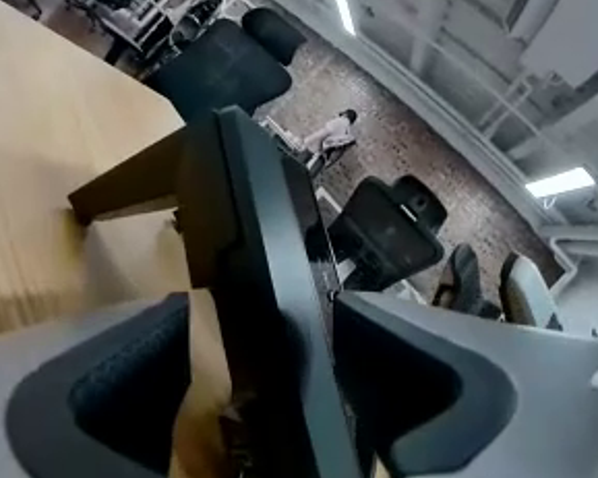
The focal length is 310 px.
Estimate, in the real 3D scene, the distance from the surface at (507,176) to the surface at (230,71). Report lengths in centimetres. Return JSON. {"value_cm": 402.5}
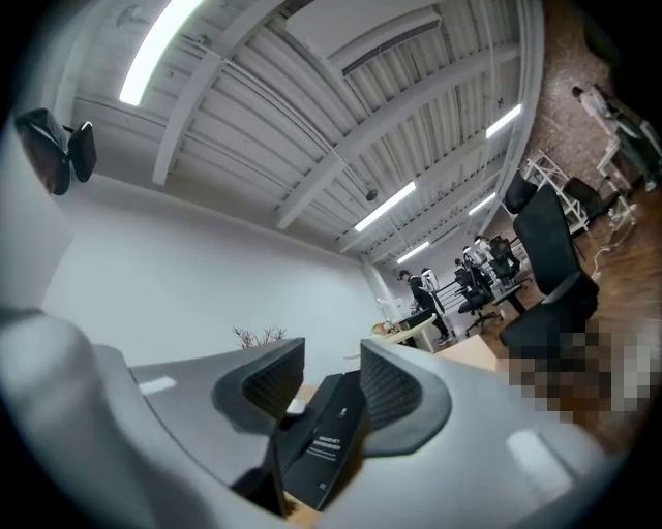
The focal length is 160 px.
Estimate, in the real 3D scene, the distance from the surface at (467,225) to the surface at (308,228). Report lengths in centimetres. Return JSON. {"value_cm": 566.7}
